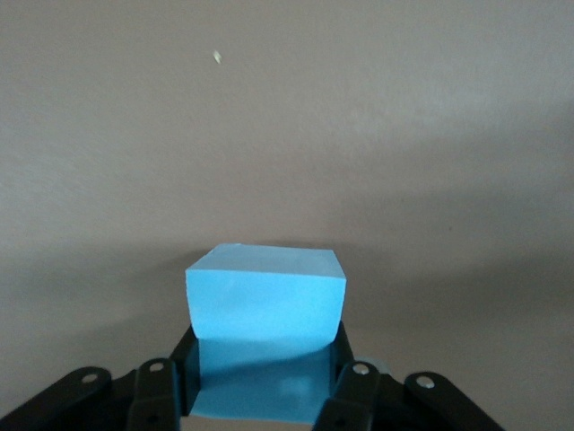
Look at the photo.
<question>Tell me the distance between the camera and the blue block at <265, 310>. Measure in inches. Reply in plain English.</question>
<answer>By my estimate, the blue block at <265, 310> is 5.3 inches from the camera.</answer>
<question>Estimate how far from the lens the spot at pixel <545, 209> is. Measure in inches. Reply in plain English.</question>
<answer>From where the picture was taken, the spot at pixel <545, 209> is about 9.2 inches away.</answer>
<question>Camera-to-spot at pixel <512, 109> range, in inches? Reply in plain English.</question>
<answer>The spot at pixel <512, 109> appears at a camera distance of 9.0 inches.</answer>
